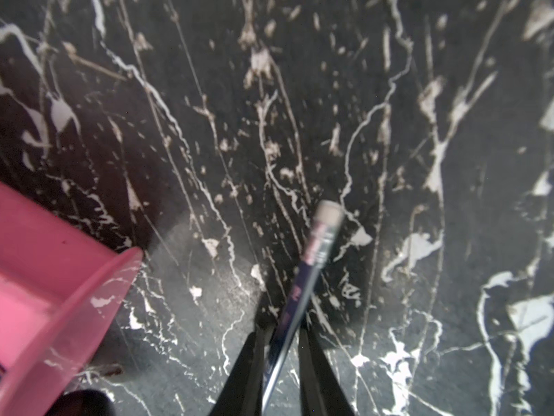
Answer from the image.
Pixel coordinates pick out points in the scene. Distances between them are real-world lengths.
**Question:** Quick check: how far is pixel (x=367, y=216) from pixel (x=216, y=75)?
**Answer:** 5.7cm

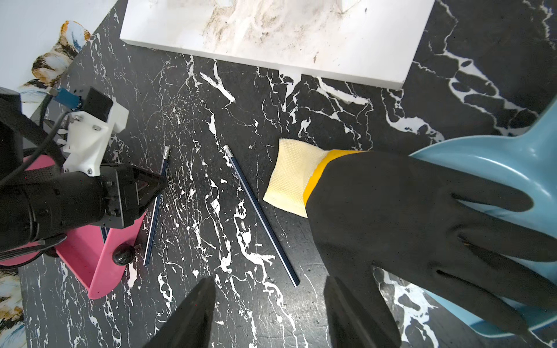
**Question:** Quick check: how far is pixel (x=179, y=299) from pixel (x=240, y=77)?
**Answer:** 32.0cm

